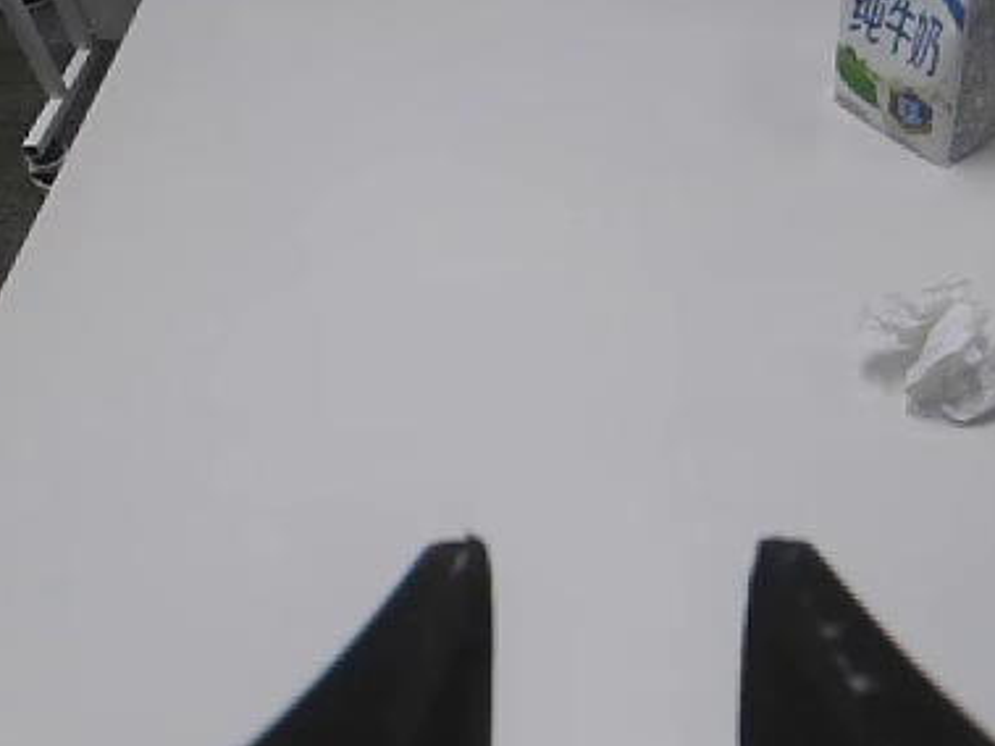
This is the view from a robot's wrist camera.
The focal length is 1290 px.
Input: To move the milk carton at pixel (943, 1) toward the middle of the image, do I slide it left or right?
Output: Left.
Input: Suppose a camera move to centre the milk carton at pixel (943, 1) is too large. Which side of centre will the milk carton at pixel (943, 1) end up on, right or left?
Output: Left.
